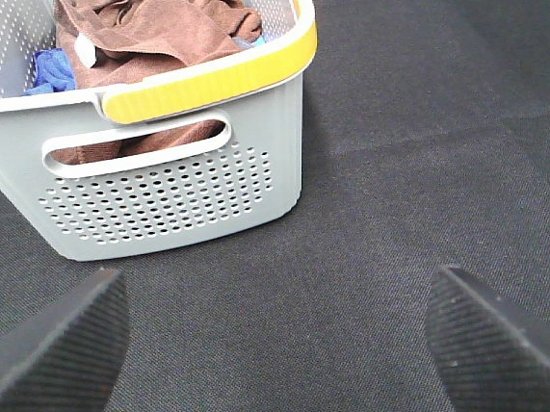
Along the gripper's pointing direction, would the grey perforated basket at (173, 199) lie beyond a 100 millimetres advance? True or false? Not visible? Then just say 'not visible'.
=> true
Checking alignment with the blue cloth at (50, 68): does the arm go left or right? Not visible? Then just say 'not visible'.
=> left
